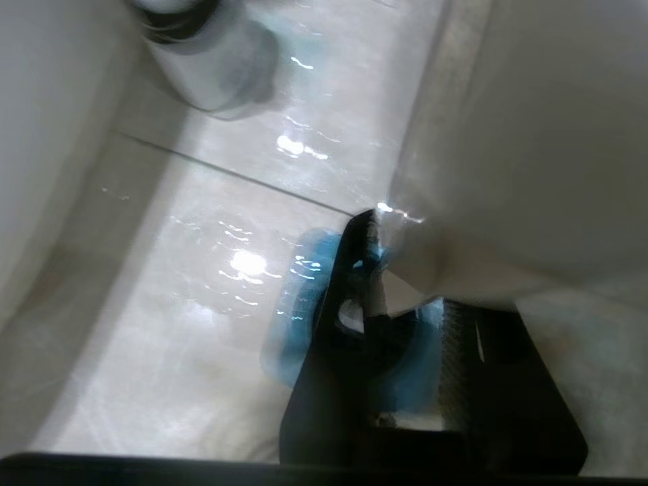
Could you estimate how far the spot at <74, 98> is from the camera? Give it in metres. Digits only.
0.407

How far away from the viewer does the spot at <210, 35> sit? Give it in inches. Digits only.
12.3

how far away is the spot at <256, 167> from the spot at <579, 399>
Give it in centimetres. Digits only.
42.4

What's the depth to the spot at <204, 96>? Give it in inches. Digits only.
16.0

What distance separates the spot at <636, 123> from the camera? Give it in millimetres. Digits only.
449

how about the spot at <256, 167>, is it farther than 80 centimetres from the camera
No.

